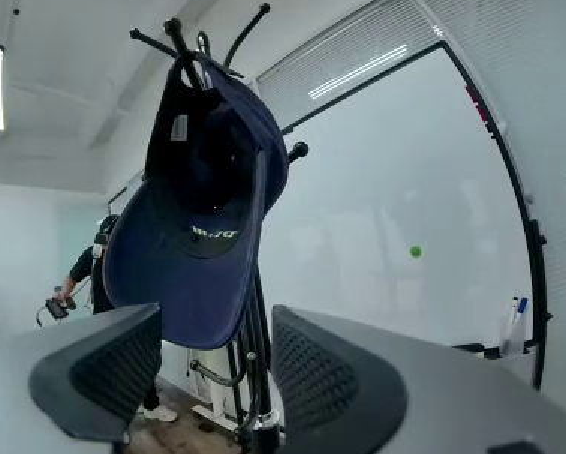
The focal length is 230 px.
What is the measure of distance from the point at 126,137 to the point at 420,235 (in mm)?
3461

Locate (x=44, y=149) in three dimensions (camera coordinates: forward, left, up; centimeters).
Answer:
(216.0, 373.7, 119.7)

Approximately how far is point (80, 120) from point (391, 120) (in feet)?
13.033

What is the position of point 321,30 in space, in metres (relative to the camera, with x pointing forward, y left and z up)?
(1.181, -0.327, 1.218)

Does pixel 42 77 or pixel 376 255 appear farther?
pixel 42 77

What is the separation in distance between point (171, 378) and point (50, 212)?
2.964m

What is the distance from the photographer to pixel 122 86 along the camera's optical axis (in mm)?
2005

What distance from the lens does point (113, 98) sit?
6.957ft

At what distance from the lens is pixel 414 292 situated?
68.4 centimetres

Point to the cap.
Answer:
[204, 213]

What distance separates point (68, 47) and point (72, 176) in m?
2.145

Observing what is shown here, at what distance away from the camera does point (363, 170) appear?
2.502 ft

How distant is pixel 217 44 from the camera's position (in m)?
1.631

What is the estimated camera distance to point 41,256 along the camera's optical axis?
2.022 m

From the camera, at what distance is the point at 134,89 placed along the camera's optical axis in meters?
2.218

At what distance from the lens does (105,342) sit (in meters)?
0.056

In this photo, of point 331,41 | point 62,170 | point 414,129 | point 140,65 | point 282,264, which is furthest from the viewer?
point 62,170

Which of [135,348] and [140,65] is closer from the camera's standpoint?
[135,348]
